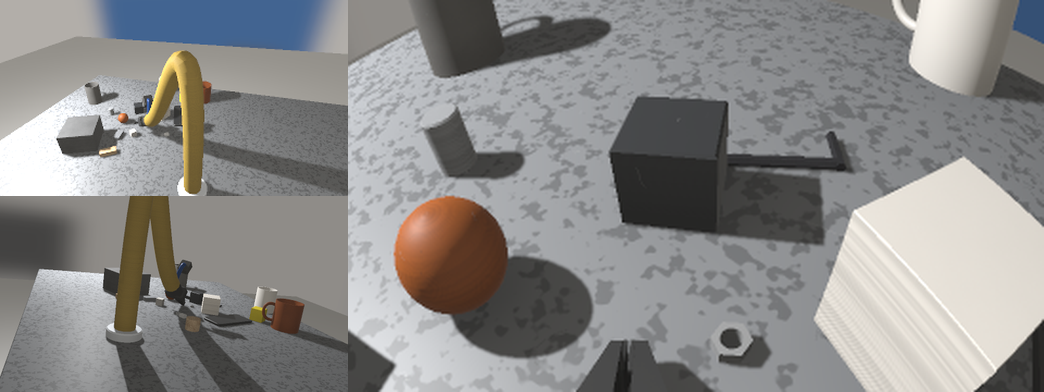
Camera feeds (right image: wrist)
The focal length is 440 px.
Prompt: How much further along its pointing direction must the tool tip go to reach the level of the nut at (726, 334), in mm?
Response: It's 7 mm.

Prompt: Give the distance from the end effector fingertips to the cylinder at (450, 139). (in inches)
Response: About 6.0 in from the cylinder at (450, 139).

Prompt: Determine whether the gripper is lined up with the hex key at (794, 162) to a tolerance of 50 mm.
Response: no

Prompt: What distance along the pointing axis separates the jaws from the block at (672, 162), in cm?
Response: 3.2 cm ahead.

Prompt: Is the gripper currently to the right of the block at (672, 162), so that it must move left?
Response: no

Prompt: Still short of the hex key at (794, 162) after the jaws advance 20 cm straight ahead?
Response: no

